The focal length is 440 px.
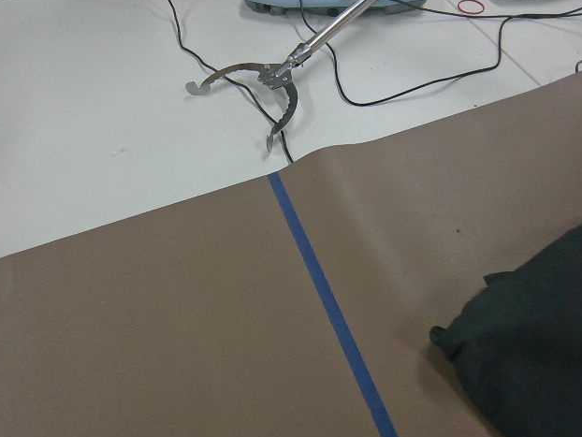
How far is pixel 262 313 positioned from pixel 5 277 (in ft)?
0.704

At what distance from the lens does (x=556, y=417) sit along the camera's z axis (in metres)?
0.270

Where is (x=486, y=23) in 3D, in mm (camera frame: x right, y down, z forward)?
(303, -302, 677)

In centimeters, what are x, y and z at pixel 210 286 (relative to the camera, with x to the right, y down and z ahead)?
(-6.3, 5.3, 33.7)

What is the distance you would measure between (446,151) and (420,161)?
1.10 inches

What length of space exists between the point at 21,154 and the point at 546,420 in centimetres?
63.1

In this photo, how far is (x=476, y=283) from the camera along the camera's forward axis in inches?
12.84

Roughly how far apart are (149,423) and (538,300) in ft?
0.923

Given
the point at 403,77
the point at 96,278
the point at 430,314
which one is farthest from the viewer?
the point at 403,77

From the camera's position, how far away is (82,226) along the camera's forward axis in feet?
1.635

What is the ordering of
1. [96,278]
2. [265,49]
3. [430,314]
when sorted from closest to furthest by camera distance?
[430,314], [96,278], [265,49]

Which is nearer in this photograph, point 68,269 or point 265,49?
point 68,269

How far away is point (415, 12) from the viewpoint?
70.3 cm

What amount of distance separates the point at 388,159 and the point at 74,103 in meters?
0.472

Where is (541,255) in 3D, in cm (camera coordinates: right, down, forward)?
(18.8, 2.8, 32.8)

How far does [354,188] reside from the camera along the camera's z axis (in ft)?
1.247

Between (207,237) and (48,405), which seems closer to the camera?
(48,405)

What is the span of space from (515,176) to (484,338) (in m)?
0.155

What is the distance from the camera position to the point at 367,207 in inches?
14.55

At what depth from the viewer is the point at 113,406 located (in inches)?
11.50

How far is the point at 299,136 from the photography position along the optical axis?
0.564 metres

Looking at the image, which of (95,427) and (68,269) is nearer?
(95,427)

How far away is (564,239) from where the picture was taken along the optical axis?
333mm
